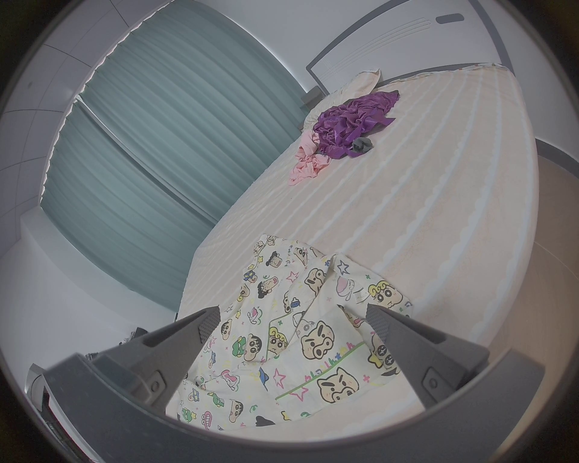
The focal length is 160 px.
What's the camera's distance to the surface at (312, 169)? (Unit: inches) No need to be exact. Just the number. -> 20
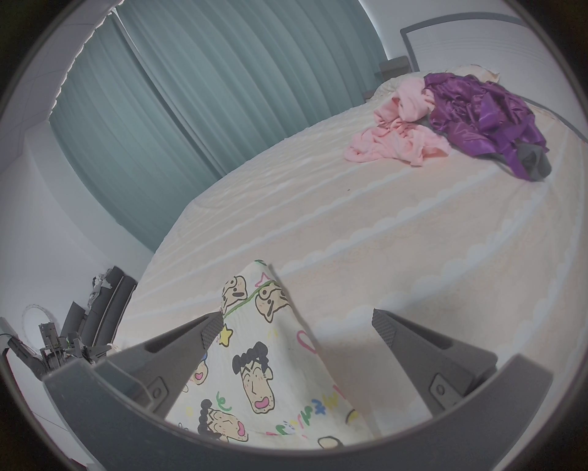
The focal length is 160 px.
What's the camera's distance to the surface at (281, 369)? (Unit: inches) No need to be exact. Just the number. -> 4
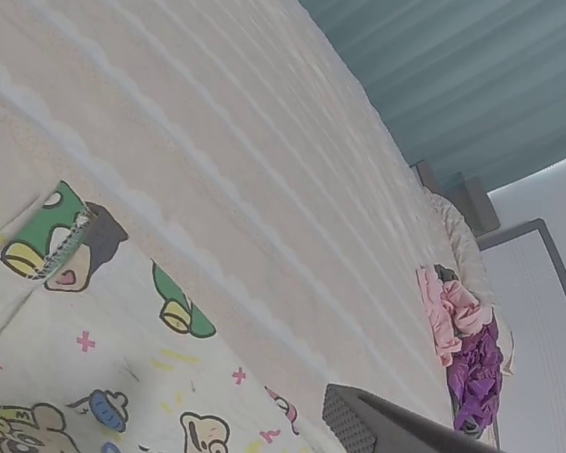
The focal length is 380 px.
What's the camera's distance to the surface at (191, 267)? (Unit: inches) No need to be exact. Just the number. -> 9
